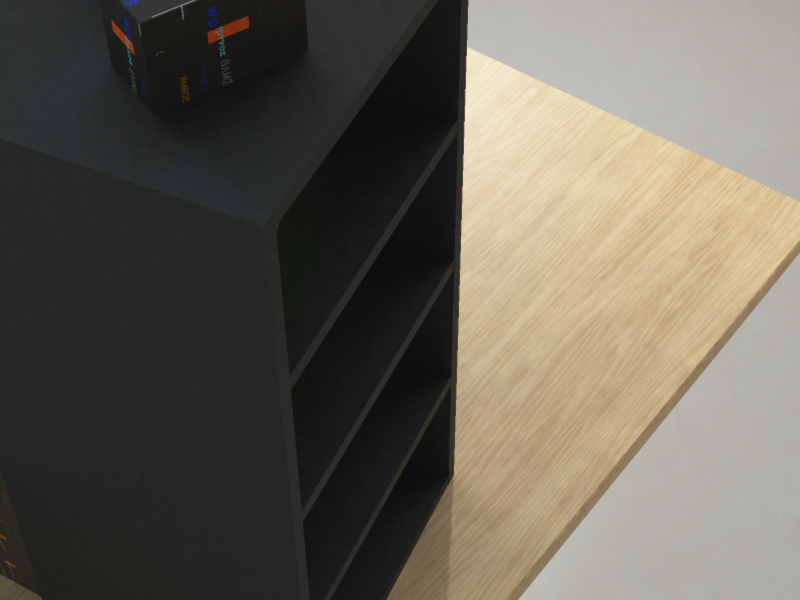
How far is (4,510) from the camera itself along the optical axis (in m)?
1.571

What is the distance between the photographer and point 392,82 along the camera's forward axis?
137.6cm

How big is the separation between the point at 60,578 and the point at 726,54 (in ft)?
7.101

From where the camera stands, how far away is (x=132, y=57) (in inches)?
43.52

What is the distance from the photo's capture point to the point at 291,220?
1294mm

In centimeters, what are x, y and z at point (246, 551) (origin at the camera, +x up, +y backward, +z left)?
(-21.3, -136.7, 13.0)

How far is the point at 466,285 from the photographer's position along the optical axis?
196.6 centimetres

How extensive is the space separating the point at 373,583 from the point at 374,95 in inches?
21.34

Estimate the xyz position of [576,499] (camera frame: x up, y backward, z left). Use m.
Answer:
(-0.216, -1.754, -0.192)

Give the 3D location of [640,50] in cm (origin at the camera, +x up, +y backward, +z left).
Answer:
(51.5, -333.5, -49.6)

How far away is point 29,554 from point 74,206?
1.812 ft

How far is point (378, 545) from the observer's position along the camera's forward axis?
169.8cm

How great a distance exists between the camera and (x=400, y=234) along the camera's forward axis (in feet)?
4.954

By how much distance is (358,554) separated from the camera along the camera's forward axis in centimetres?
169.1

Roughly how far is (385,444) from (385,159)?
13.61 inches

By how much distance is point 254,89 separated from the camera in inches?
44.84

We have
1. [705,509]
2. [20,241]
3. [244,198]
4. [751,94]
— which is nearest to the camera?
[244,198]

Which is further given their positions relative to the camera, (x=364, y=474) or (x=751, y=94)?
(x=751, y=94)

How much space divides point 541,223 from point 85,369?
2.913ft

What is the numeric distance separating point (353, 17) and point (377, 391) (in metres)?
0.359

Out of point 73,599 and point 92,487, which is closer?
point 92,487

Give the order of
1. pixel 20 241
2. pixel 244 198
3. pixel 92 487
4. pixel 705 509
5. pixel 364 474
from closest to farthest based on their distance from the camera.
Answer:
1. pixel 244 198
2. pixel 20 241
3. pixel 92 487
4. pixel 364 474
5. pixel 705 509
